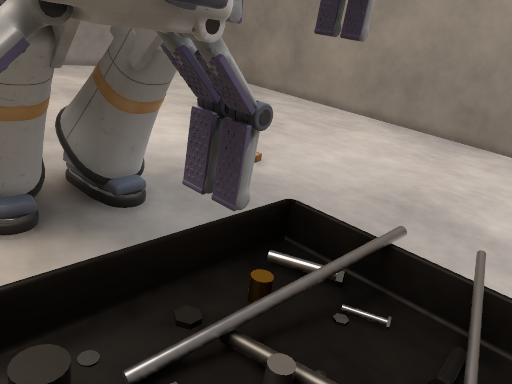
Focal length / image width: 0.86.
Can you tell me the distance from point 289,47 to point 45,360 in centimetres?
184.1

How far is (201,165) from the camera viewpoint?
251 millimetres

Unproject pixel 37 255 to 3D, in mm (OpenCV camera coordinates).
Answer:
(-260, 76, 525)

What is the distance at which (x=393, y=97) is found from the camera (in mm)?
1683

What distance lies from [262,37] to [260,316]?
5.903 feet

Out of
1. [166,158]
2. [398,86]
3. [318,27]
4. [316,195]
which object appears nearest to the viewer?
[318,27]

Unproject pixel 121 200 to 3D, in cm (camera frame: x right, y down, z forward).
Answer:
(-20.4, 1.3, 66.8)

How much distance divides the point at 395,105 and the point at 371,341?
4.542ft

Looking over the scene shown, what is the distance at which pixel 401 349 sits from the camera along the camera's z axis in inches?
17.66

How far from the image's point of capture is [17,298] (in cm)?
36.2

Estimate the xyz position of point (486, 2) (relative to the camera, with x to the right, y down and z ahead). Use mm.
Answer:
(742, -610, 1420)

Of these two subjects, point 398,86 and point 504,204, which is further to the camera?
point 398,86

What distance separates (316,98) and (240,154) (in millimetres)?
1749

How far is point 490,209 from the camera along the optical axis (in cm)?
93.1

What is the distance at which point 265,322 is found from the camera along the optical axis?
45.6 cm

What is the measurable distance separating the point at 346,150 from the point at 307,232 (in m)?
0.65

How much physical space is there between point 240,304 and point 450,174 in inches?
33.93

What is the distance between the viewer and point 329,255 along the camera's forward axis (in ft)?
1.95

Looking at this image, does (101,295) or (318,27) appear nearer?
(318,27)

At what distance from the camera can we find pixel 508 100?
1.43m

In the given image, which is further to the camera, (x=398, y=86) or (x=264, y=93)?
(x=264, y=93)

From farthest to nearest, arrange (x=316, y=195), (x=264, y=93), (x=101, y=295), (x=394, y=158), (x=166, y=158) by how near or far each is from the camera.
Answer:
1. (x=264, y=93)
2. (x=394, y=158)
3. (x=166, y=158)
4. (x=316, y=195)
5. (x=101, y=295)

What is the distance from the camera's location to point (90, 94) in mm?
615
